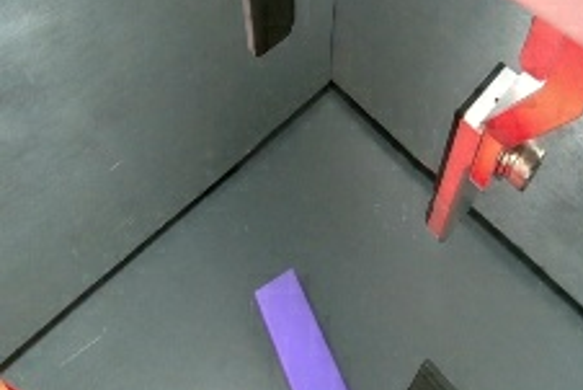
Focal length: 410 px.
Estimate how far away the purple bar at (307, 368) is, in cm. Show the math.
Physical size ≈ 3.0 cm
Edge pixels: (287, 376), (331, 359)
Size in pixels = √((331 − 287)² + (376 − 359)²) = 47 px
Depth = focal length × physical size / size in pixels = 410 × 3.0 / 47 = 26.2 cm
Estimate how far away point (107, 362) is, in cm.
28.7
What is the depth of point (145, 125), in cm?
32.1
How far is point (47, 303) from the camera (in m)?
0.29
